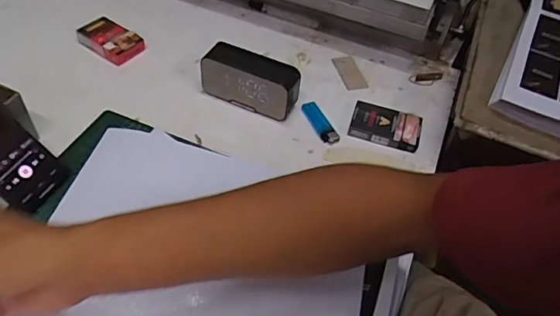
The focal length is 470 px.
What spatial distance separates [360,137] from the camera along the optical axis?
677 millimetres

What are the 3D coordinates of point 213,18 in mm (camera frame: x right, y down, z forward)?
(-121, -255, 860)

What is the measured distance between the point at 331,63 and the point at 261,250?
51.1 cm

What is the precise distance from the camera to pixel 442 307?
0.624 meters

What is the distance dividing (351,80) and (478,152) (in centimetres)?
25.1

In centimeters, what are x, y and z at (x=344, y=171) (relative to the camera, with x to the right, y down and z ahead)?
(5.0, 1.1, 36.7)

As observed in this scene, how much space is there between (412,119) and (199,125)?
314 millimetres

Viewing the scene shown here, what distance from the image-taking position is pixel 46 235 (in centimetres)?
31.6

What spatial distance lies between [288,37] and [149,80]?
0.257m

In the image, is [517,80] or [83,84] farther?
[83,84]

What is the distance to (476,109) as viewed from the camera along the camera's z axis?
601 mm

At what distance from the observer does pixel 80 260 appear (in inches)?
12.37

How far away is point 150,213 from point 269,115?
1.247 ft

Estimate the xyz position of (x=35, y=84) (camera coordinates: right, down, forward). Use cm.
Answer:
(-35.7, -10.7, 68.8)

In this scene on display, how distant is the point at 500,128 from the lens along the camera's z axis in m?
0.584

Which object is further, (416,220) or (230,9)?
(230,9)

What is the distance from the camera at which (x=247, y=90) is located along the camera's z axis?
677mm

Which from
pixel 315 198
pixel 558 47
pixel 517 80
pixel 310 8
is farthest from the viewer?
pixel 310 8

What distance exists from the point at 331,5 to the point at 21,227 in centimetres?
61.4

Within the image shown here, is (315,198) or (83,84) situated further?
(83,84)

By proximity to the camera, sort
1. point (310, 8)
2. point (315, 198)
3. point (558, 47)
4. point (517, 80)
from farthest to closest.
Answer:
point (310, 8)
point (558, 47)
point (517, 80)
point (315, 198)

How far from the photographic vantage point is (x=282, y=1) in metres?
0.848

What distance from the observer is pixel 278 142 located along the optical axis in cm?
66.7
